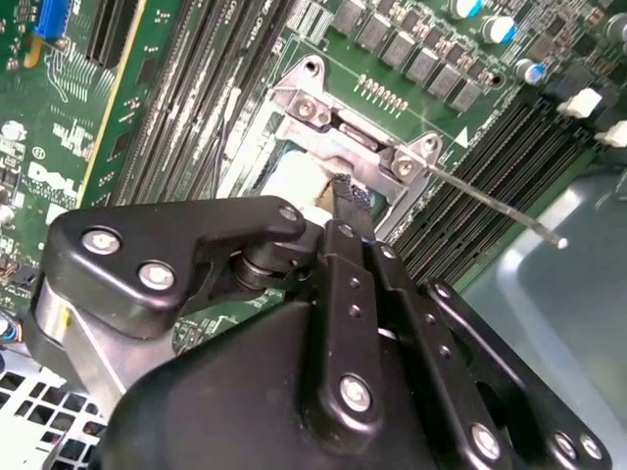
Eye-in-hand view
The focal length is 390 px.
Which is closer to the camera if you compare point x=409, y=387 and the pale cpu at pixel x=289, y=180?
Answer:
Point x=409, y=387.
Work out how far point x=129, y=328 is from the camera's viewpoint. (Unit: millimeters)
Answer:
68 millimeters.
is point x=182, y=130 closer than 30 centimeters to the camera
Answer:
Yes.
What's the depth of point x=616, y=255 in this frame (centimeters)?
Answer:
13.8 centimeters.
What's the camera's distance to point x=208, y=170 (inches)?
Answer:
6.4 inches.
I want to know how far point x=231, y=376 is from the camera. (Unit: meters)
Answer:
0.062 meters.
